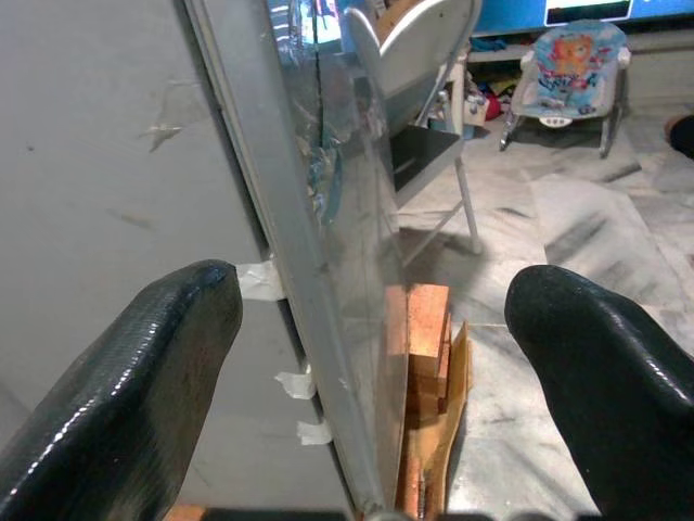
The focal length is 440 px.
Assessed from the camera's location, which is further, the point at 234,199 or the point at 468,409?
the point at 468,409

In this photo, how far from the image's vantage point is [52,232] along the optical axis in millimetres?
333

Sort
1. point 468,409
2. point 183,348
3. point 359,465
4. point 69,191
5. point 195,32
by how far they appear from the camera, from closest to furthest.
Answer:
point 183,348 < point 195,32 < point 69,191 < point 359,465 < point 468,409

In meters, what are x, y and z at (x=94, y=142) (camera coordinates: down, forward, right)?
(-0.073, 0.271, -0.157)

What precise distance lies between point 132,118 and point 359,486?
46.1cm

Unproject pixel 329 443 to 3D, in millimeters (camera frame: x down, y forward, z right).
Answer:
(191, 466, -23)

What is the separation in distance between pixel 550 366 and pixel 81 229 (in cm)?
33.7

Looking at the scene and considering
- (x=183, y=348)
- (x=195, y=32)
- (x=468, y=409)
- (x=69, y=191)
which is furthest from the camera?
(x=468, y=409)

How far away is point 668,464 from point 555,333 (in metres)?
0.027

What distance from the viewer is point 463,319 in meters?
1.183

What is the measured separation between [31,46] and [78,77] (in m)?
0.026

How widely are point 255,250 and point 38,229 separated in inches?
6.82

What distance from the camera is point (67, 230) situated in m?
0.328

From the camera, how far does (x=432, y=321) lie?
91.7 cm

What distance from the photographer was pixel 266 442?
18.97 inches

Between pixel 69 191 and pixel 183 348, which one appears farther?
pixel 69 191

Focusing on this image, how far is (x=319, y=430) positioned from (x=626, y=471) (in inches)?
16.22

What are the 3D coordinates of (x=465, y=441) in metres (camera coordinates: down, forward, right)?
(0.371, 0.915, 0.236)

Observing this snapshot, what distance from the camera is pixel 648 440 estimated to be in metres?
0.063

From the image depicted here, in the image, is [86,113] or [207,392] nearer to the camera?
[207,392]

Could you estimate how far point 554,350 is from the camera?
0.282 feet

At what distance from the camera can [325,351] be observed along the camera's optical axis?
14.73 inches

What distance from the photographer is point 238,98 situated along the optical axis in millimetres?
238
